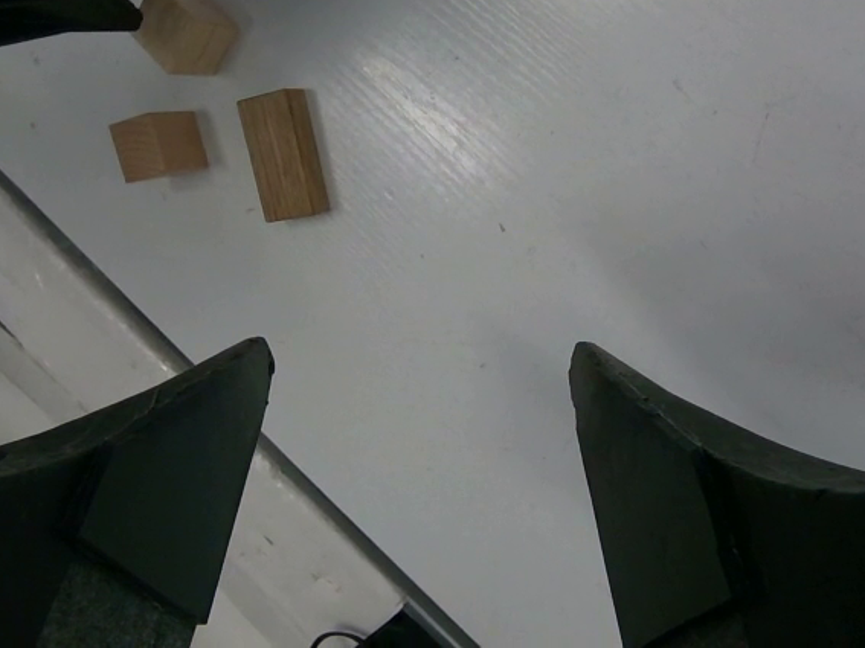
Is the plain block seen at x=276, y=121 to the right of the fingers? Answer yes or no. No.
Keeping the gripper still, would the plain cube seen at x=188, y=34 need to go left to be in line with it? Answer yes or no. No.
